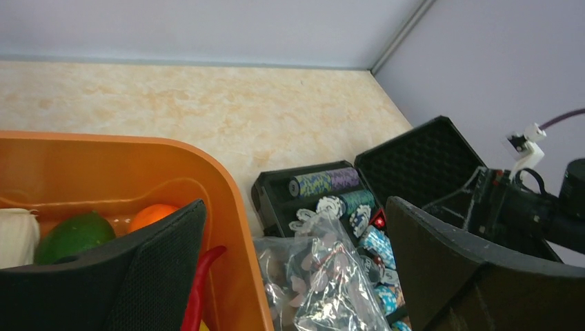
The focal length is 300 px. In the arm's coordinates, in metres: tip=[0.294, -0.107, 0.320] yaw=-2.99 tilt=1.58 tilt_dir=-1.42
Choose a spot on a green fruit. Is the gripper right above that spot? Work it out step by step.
Green fruit: pixel (86, 230)
Spot straight below the gripper: (196, 330)
Offset right in the picture ≈ -0.135 m
Offset up in the picture ≈ 0.061 m
Picture right, in the arm's axes = (cos(yaw), sin(yaw)) = (cos(-2.99), sin(-2.99)) = (-0.989, -0.151)
Picture up, in the arm's axes = (-sin(yaw), cos(yaw)) = (0.151, -0.989)
Move = offset right × picture right + offset up × picture up = -0.135 × (-0.989, -0.151) + 0.061 × (0.151, -0.989) = (0.143, -0.040) m
Target = tip + move = (0.294, -0.107) + (0.143, -0.040) = (0.437, -0.147) m
Distance to move = √(0.143² + (-0.040)²) = 0.148 m
Lined up (within 0.02 m)? 0.148 ≥ 0.02, so no
